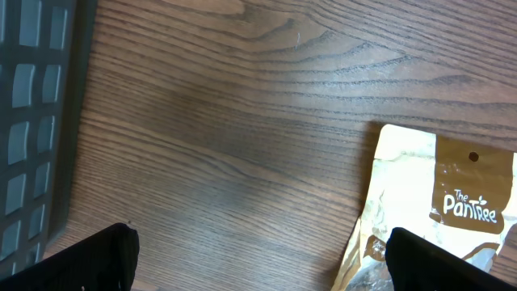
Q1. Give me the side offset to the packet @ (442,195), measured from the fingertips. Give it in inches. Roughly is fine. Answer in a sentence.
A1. With respect to the gripper tips, the lateral displacement of the packet @ (442,195) is 5 in to the right.

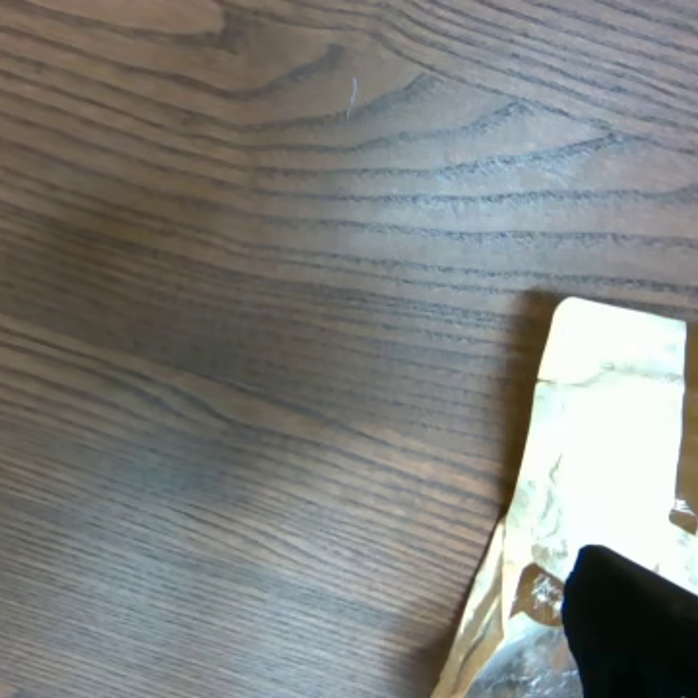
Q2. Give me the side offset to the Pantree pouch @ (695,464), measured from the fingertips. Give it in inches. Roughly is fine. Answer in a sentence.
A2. With respect to the gripper tips, the lateral displacement of the Pantree pouch @ (695,464) is 5 in to the right.

